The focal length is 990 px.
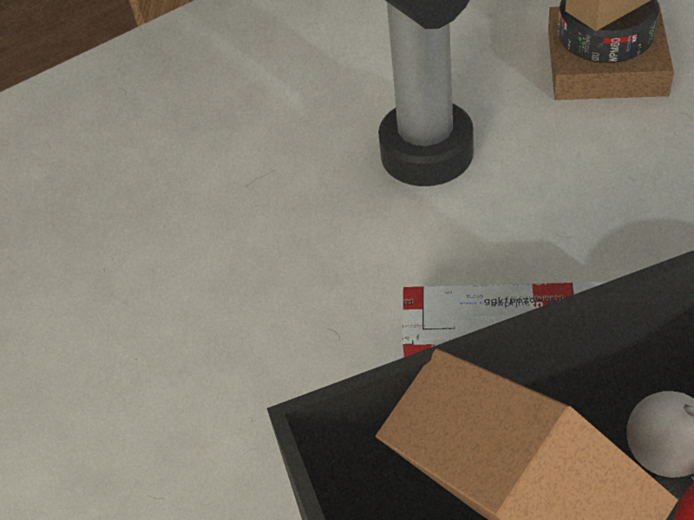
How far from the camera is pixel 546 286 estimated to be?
28.05 inches

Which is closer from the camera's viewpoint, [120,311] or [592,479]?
[592,479]

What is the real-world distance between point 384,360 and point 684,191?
0.945 feet

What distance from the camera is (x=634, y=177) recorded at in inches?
32.36

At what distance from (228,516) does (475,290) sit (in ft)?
0.768

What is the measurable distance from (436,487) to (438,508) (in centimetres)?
2.6

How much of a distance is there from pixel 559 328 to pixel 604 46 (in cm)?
44.7

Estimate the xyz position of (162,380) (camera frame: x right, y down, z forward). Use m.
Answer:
(-0.138, 0.090, 0.741)

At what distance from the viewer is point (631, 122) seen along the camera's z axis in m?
0.863

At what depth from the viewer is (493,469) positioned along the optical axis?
0.387 m

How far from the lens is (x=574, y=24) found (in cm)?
85.9

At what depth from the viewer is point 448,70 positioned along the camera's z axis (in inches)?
30.56

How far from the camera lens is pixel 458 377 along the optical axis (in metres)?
0.439

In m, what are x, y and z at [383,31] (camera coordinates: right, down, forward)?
(0.036, -0.226, 0.981)

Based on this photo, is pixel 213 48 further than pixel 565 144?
Yes

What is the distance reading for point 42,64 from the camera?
220.5 cm

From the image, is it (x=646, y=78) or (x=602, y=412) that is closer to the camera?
(x=602, y=412)

